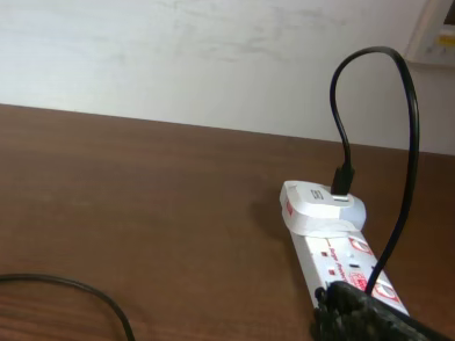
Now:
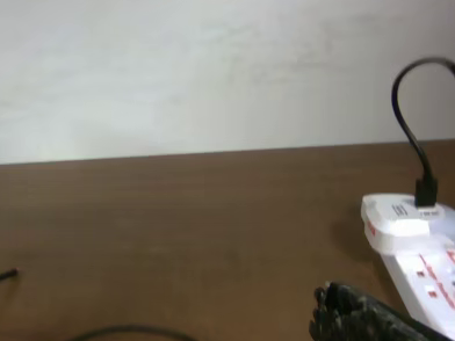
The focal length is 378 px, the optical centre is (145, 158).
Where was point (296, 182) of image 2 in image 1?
[224, 161]
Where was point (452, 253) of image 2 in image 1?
[352, 239]
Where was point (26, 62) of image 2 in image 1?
out of view
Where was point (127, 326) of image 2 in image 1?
[33, 276]
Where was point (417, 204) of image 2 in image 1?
[332, 192]
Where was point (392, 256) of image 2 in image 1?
[303, 236]
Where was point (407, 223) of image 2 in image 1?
[322, 207]
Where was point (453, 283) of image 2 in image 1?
[350, 265]
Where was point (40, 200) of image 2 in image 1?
out of view
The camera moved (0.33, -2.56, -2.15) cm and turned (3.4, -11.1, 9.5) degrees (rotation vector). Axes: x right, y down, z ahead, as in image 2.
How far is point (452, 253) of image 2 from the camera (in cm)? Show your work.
Same point in image 1: (352, 239)
Lens distortion: small
With the camera's turn undone = (352, 239) rotated by (-3.4, 11.1, -9.5) degrees = (479, 229)
Shift in x = 479 - 452 = 27 px
Pixels from centre = 479 - 145 = 334 px
Depth = (focal length * move right - pixels from centre * move ahead) / shift = (378 * 0.33 - 334 * (-2.15)) / 27 = (124.74 - (-718.1)) / 27 = 842.84 / 27 = 31.2 cm
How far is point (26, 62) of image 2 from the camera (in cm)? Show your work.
Same point in image 1: out of view, so can't triangulate
Depth by eye ≈ 63.0 cm
